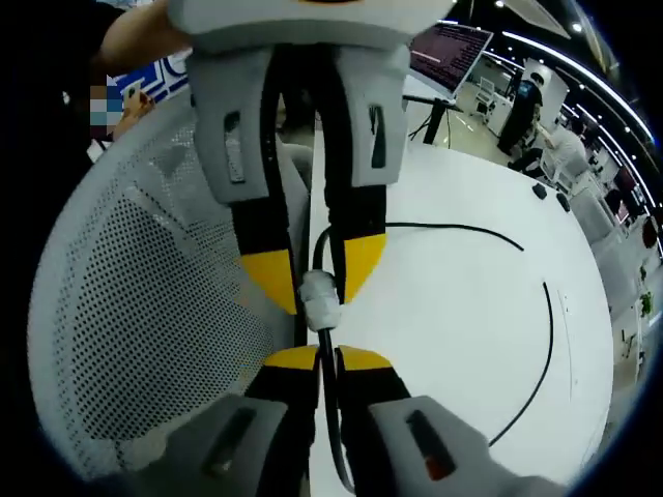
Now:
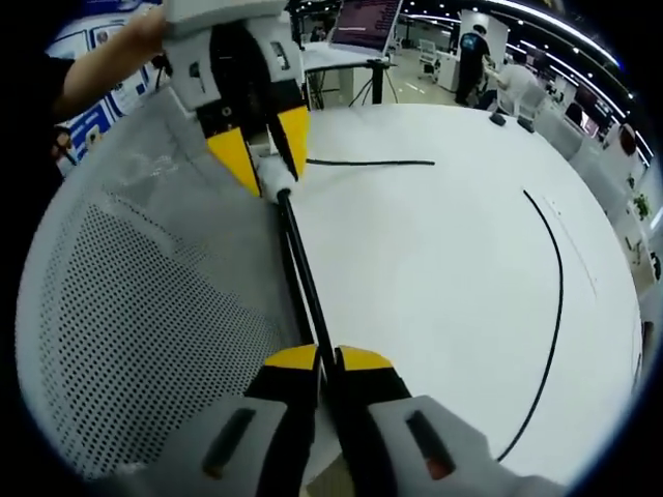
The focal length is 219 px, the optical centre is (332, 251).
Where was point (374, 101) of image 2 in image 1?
[426, 139]
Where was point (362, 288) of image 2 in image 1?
hidden
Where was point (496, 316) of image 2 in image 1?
[477, 403]
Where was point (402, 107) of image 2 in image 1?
[454, 155]
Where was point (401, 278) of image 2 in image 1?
[407, 352]
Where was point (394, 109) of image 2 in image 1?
[445, 156]
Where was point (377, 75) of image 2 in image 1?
[438, 111]
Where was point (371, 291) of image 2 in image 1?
hidden
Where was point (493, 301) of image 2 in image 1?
[479, 389]
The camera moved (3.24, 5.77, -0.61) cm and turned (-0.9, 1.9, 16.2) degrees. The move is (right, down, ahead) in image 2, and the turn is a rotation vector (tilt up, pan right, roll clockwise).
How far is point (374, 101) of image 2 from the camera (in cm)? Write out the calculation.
In image 1: (426, 139)
Lens distortion: too large to triangulate
Depth ≈ 63.6 cm
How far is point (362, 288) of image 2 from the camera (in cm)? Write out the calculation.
In image 1: hidden, so can't triangulate
Depth ≈ 23.5 cm
